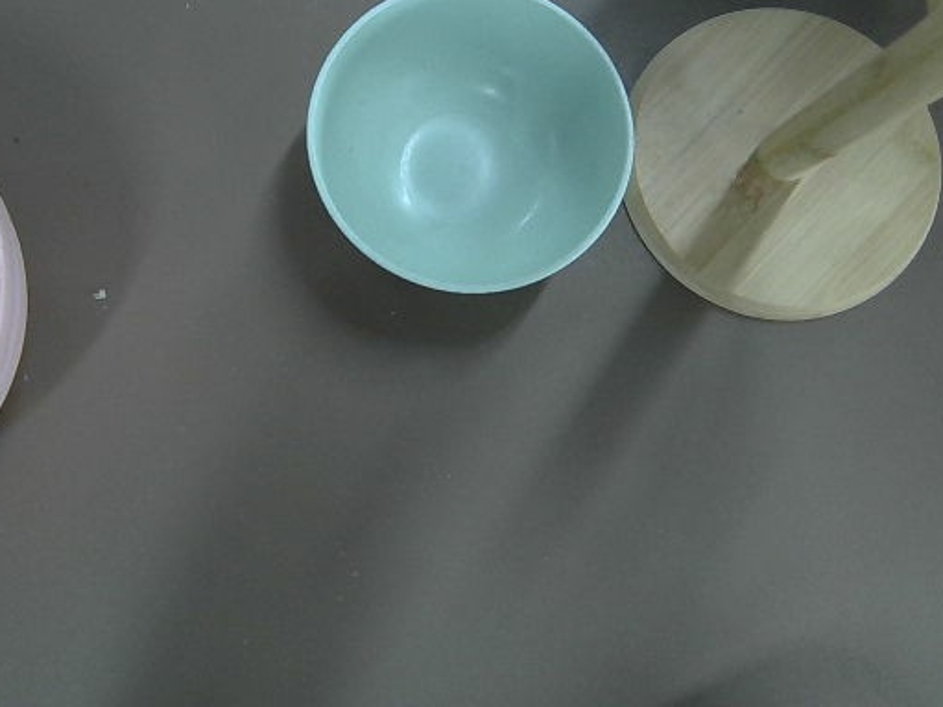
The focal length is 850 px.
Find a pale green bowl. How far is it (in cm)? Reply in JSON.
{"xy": [471, 130], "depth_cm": 39.7}
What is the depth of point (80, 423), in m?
0.383
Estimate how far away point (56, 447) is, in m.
0.381
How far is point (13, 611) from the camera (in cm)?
36.8
